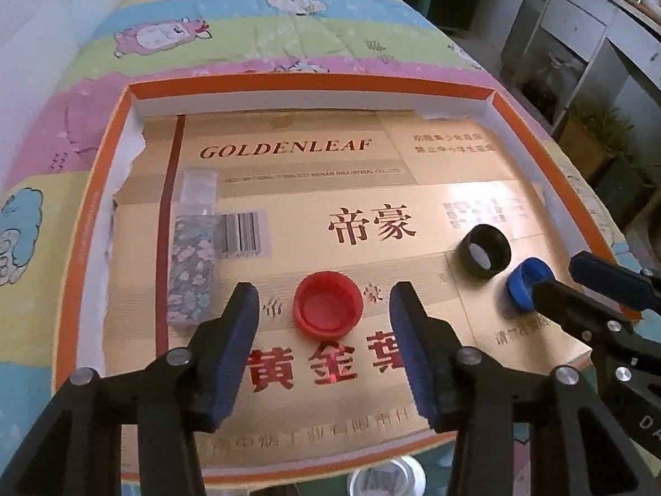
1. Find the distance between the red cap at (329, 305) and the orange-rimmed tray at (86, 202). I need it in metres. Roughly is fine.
0.13 metres
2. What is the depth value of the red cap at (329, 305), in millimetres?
147 millimetres
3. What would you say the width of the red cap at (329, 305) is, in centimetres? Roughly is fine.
3 centimetres
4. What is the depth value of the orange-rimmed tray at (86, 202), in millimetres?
137 millimetres
